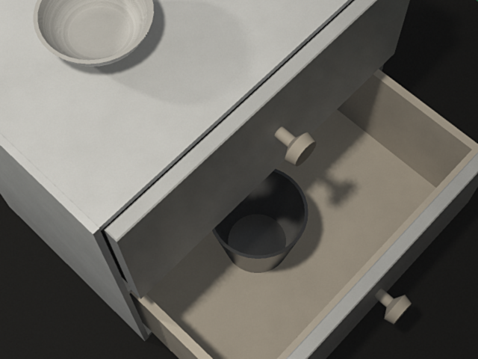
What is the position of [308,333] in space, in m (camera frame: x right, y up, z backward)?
(0.057, -0.125, -0.661)

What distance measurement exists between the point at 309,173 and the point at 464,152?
16.4 centimetres

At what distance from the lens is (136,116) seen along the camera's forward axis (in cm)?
55.1

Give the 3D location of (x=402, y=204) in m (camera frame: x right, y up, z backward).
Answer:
(0.166, -0.025, -0.820)

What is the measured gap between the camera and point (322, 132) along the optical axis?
856 millimetres

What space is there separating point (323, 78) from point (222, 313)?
10.50 inches

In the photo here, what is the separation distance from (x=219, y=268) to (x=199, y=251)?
0.086 ft

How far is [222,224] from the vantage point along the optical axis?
779mm

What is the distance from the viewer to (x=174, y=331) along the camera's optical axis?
2.175 ft

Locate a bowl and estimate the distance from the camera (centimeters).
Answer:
(92,28), 57.6 centimeters

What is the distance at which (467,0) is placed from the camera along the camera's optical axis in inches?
36.81

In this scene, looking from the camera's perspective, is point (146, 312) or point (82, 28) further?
point (146, 312)

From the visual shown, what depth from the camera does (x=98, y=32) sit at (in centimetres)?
57.5

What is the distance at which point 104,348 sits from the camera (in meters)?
0.771

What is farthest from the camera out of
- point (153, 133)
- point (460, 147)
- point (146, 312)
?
point (460, 147)

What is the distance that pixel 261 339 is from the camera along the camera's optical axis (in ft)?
2.507

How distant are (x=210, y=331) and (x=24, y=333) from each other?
179 mm

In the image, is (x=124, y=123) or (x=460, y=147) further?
(x=460, y=147)
